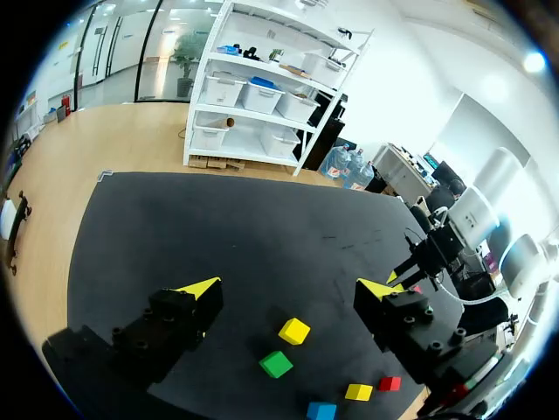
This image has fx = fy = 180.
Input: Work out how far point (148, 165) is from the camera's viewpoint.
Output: Somewhere near 1.23 meters.
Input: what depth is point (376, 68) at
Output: Close to 1.58 meters.
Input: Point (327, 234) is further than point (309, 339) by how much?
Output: It's 0.18 meters farther away.
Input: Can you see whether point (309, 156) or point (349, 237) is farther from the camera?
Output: Point (309, 156) is deeper.
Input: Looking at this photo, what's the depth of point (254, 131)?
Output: It's 1.82 meters away.
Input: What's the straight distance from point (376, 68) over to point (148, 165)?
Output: I get 2.75 meters.
